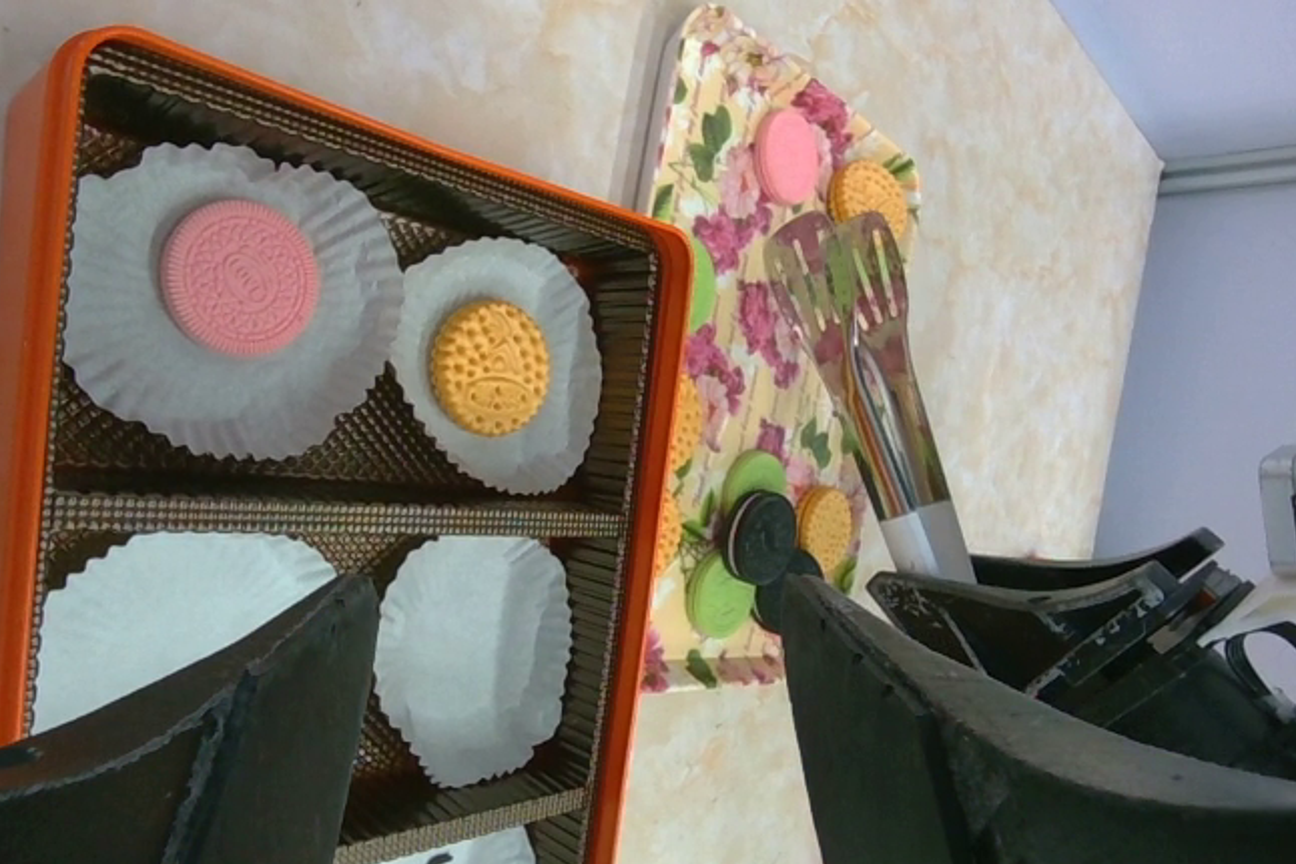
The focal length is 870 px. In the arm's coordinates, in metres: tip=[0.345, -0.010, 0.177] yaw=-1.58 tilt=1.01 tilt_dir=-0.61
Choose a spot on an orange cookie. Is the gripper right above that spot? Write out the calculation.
Orange cookie: at (488, 345)
Where the gripper would land: (283, 518)
Error right in the image: about 0.085 m
Error up in the image: about 0.051 m
Image right, in the arm's axes = (cos(yaw), sin(yaw)) = (cos(-1.58), sin(-1.58)) = (-0.009, -1.000)
Image up, in the arm's axes = (-sin(yaw), cos(yaw)) = (1.000, -0.009)
Move = error right * image right + error up * image up = 0.085 * (-0.009, -1.000) + 0.051 * (1.000, -0.009) = (0.050, -0.085) m
Goal = tip + move = (0.345, -0.010) + (0.050, -0.085) = (0.395, -0.095) m
Length of the move = sqrt(0.050^2 + (-0.085)^2) = 0.099 m
Lined up (within 0.02 m)? 0.099 >= 0.02, so no
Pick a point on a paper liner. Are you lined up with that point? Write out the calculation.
Paper liner: at (233, 405)
Where the gripper would land: (283, 518)
Error right in the image: about -0.002 m
Error up in the image: about 0.030 m
Image right, in the arm's axes = (cos(yaw), sin(yaw)) = (cos(-1.58), sin(-1.58)) = (-0.009, -1.000)
Image up, in the arm's axes = (-sin(yaw), cos(yaw)) = (1.000, -0.009)
Move = error right * image right + error up * image up = -0.002 * (-0.009, -1.000) + 0.030 * (1.000, -0.009) = (0.030, 0.002) m
Goal = tip + move = (0.345, -0.010) + (0.030, 0.002) = (0.375, -0.008) m
Length of the move = sqrt(0.030^2 + 0.002^2) = 0.030 m
Lined up (within 0.02 m)? 0.030 >= 0.02, so no
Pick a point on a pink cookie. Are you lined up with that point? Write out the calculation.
Pink cookie: at (239, 271)
Where the gripper would land: (283, 518)
Error right in the image: about -0.003 m
Error up in the image: about 0.069 m
Image right, in the arm's axes = (cos(yaw), sin(yaw)) = (cos(-1.58), sin(-1.58)) = (-0.009, -1.000)
Image up, in the arm's axes = (-sin(yaw), cos(yaw)) = (1.000, -0.009)
Move = error right * image right + error up * image up = -0.003 * (-0.009, -1.000) + 0.069 * (1.000, -0.009) = (0.069, 0.002) m
Goal = tip + move = (0.345, -0.010) + (0.069, 0.002) = (0.414, -0.008) m
Length of the move = sqrt(0.069^2 + 0.002^2) = 0.069 m
Lined up (within 0.02 m)? 0.069 >= 0.02, so no
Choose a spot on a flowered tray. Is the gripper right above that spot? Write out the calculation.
Flowered tray: at (729, 79)
Where the gripper would land: (283, 518)
Error right in the image: about 0.225 m
Error up in the image: about 0.178 m
Image right, in the arm's axes = (cos(yaw), sin(yaw)) = (cos(-1.58), sin(-1.58)) = (-0.009, -1.000)
Image up, in the arm's axes = (-sin(yaw), cos(yaw)) = (1.000, -0.009)
Move = error right * image right + error up * image up = 0.225 * (-0.009, -1.000) + 0.178 * (1.000, -0.009) = (0.176, -0.227) m
Goal = tip + move = (0.345, -0.010) + (0.176, -0.227) = (0.521, -0.237) m
Length of the move = sqrt(0.176^2 + (-0.227)^2) = 0.287 m
Lined up (within 0.02 m)? 0.287 >= 0.02, so no
